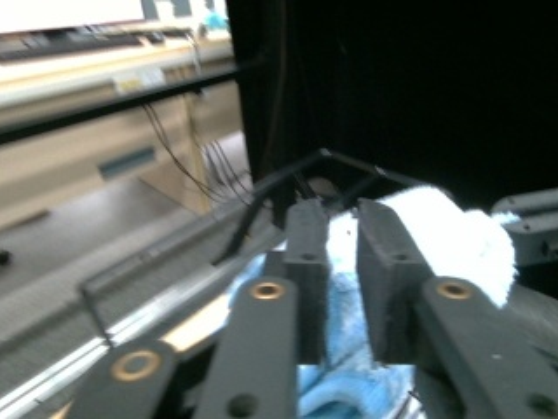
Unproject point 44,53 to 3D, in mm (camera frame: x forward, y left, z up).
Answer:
(1233, 740, 495)

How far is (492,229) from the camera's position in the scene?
177mm

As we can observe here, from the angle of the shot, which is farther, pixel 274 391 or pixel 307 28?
pixel 307 28

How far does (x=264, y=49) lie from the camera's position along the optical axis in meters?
1.25

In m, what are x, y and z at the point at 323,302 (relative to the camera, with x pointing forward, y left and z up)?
(0.081, -0.010, -0.020)

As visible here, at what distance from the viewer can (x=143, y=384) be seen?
57mm

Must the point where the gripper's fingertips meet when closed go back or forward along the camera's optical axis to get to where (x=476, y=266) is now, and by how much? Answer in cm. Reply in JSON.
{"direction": "forward", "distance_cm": 6.2}

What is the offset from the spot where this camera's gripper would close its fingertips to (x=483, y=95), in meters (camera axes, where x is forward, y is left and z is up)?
(0.908, -0.557, 0.327)

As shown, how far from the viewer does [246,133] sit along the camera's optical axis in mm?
1385

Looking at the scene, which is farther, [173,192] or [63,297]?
[173,192]

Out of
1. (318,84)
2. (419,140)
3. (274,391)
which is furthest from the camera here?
(318,84)

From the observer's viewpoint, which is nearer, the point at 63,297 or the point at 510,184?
the point at 510,184

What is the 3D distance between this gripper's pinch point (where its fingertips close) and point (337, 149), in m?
1.41

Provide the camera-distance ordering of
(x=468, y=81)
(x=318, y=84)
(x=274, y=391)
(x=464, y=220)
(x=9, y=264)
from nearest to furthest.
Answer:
(x=274, y=391) → (x=464, y=220) → (x=468, y=81) → (x=318, y=84) → (x=9, y=264)

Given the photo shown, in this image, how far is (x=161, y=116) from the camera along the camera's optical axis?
4.647 feet

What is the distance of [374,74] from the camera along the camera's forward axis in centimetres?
123.3

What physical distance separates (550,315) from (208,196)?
4.457ft

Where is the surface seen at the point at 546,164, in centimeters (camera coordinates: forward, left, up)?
(98.1, -72.7, 12.1)

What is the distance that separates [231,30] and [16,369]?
1.20 meters

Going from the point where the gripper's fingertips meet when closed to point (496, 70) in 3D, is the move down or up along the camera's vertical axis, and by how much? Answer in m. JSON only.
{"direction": "up", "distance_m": 0.377}

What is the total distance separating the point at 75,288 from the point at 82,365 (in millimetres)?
364

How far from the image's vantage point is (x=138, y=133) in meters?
1.40

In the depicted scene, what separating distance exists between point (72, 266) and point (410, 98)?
1398 millimetres

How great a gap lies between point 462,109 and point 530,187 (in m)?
0.30

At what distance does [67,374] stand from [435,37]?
4.705 feet

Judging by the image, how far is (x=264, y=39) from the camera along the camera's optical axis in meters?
1.23

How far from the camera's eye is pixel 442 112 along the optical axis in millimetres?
1127
